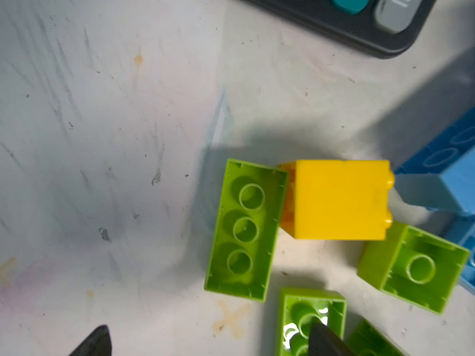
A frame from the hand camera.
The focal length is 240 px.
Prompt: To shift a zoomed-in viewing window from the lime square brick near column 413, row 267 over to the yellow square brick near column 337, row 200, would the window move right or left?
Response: left

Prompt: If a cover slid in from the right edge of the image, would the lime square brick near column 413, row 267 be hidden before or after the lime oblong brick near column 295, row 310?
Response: before

